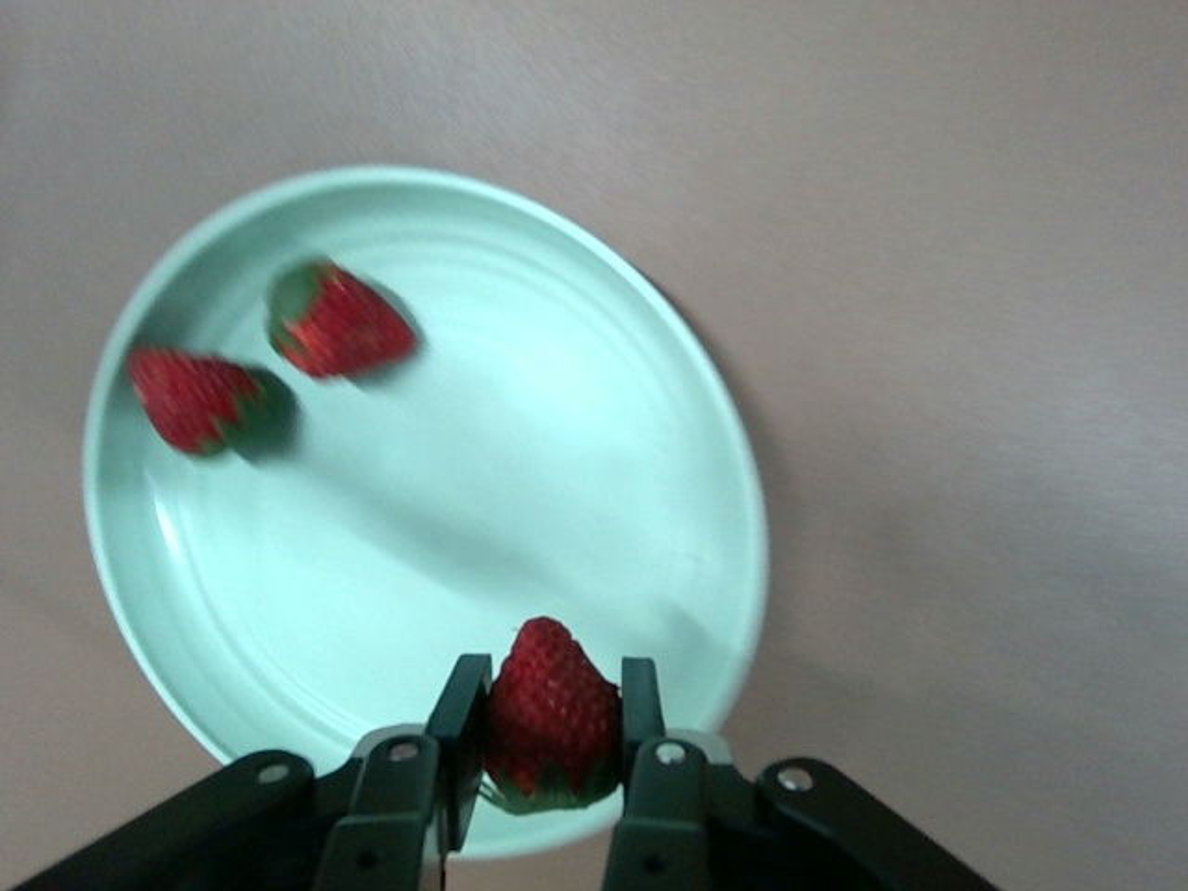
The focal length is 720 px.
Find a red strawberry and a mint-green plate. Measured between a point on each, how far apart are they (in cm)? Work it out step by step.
Red strawberry: at (550, 706), depth ≈ 13.8 cm
Mint-green plate: at (613, 446), depth ≈ 20.5 cm
Gap in the image plane ≈ 5.2 cm
Depth gap = 20.5 - 13.8 = 6.7 cm
Distance = √(gap in the image plane² + depth gap²) = √(5.2² + 6.7²) = 8.5 cm
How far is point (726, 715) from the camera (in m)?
0.222
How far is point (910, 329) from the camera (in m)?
0.191
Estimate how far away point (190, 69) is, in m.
0.209
